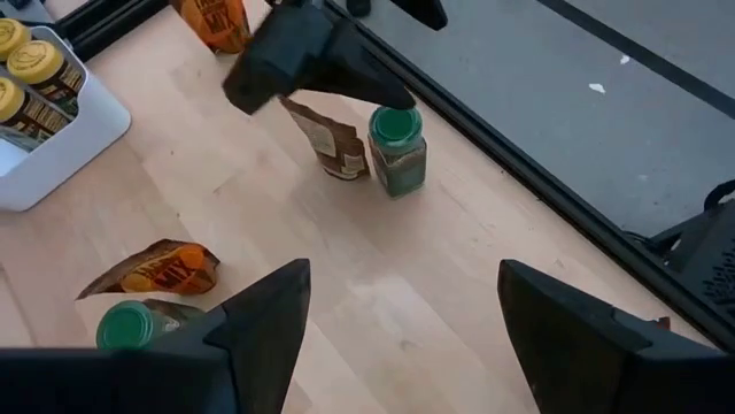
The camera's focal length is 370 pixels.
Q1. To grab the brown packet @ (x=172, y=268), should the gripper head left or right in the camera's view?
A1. left

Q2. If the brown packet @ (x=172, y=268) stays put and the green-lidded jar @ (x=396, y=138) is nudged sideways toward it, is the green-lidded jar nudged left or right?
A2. left

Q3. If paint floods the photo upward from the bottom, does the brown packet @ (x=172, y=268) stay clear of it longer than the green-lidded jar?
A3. no

